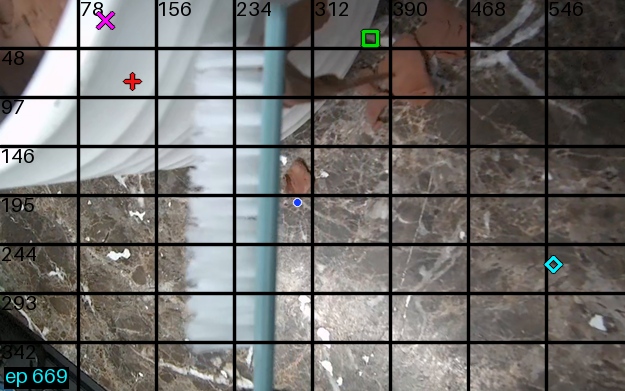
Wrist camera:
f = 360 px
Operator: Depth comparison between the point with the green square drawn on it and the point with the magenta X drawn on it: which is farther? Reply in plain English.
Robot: Farther: the point with the green square drawn on it
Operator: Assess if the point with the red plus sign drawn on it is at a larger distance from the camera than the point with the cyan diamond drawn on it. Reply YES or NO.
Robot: NO.
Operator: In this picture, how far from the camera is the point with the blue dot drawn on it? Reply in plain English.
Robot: Depth: 9.4 inches.
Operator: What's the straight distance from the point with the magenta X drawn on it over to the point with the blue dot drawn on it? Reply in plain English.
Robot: About 7.2 inches, straight-line.
